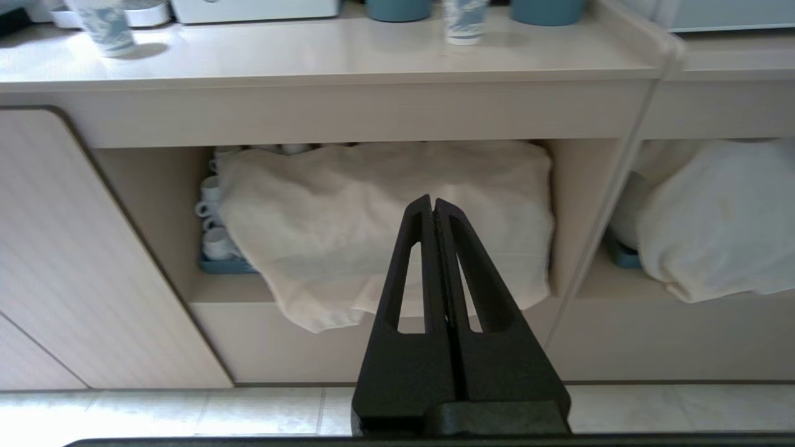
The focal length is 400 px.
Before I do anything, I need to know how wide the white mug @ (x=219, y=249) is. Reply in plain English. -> I'd say 7.4 cm.
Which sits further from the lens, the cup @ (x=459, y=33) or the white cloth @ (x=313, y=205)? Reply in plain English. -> The white cloth, by depth.
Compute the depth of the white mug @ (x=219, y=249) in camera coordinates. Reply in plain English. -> Its depth is about 89.3 cm.
